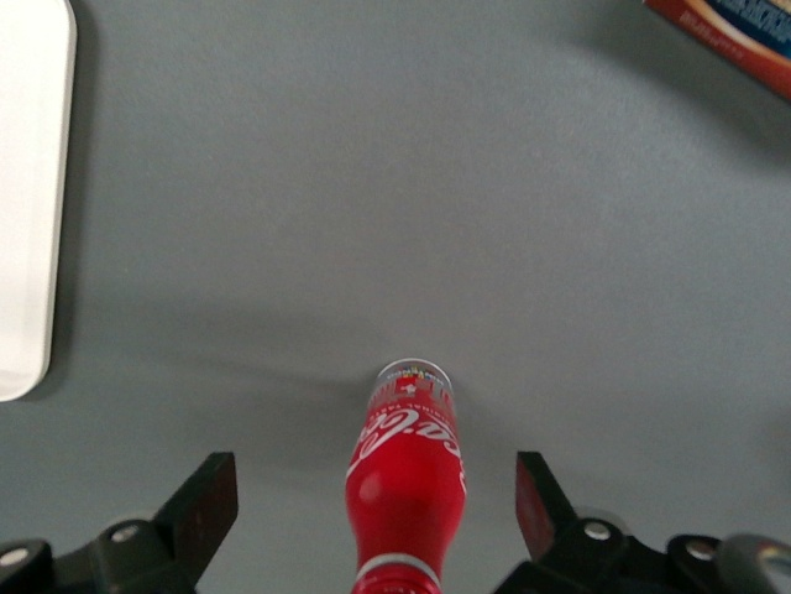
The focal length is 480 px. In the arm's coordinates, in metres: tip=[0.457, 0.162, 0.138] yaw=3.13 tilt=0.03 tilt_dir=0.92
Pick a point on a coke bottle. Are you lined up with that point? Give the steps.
Coke bottle: at (404, 475)
Spot straight below the gripper: (392, 343)
Error right in the picture: about 0.010 m
Error up in the picture: about -0.021 m
Picture right, in the arm's axes = (cos(yaw), sin(yaw)) = (cos(3.13), sin(3.13)) = (-1.000, 0.012)
Picture up, in the arm's axes = (-sin(yaw), cos(yaw)) = (-0.012, -1.000)
Move = error right * picture right + error up * picture up = 0.010 * (-1.000, 0.012) + (-0.021) * (-0.012, -1.000) = (-0.010, 0.021) m
New position = tip + move = (0.457, 0.162) + (-0.010, 0.021) = (0.447, 0.183) m
Length of the move = sqrt((-0.010)^2 + 0.021^2) = 0.023 m
Lined up (within 0.02 m)? 0.023 >= 0.02, so no
